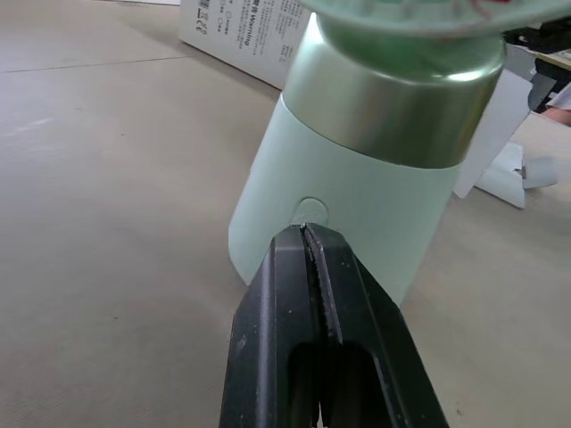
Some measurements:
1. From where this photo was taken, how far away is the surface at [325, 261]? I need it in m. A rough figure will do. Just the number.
0.07
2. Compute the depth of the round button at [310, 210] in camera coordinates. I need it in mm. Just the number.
108
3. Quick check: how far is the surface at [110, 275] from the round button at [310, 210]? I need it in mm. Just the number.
69
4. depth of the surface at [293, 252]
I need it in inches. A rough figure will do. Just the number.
3
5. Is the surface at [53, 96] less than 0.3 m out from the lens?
yes
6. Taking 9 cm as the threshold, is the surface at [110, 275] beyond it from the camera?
yes
